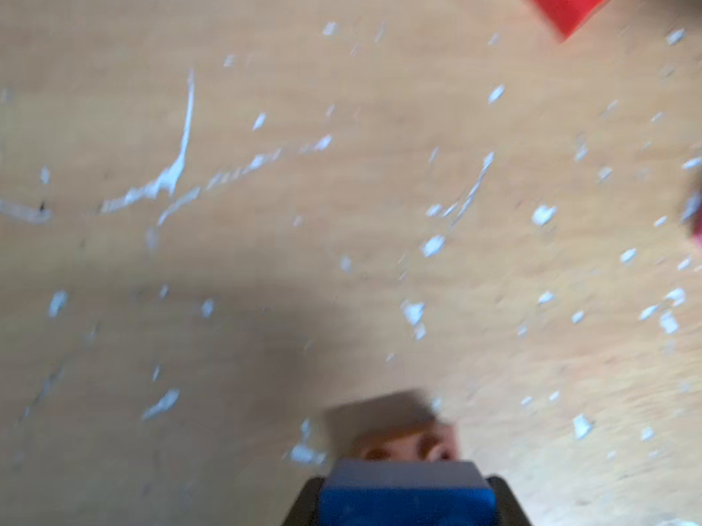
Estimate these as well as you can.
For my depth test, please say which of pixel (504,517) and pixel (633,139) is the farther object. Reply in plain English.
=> Between pixel (504,517) and pixel (633,139), the more distant from the lens is pixel (633,139).
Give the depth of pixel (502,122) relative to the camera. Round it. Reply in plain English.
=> By my estimate, pixel (502,122) is 18 cm from the camera.
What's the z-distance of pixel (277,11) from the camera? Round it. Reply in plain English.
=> From where the picture was taken, pixel (277,11) is about 18 cm away.
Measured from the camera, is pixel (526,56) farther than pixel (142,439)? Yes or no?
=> Yes.
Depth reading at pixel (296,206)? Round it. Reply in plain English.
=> Relative to the camera, pixel (296,206) sits at a depth of 17 cm.
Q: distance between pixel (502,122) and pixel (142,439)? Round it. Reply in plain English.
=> As the crow flies, pixel (502,122) to pixel (142,439) is 17 cm.
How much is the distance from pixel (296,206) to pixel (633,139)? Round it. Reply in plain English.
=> The Euclidean distance from pixel (296,206) to pixel (633,139) measures 15 cm.
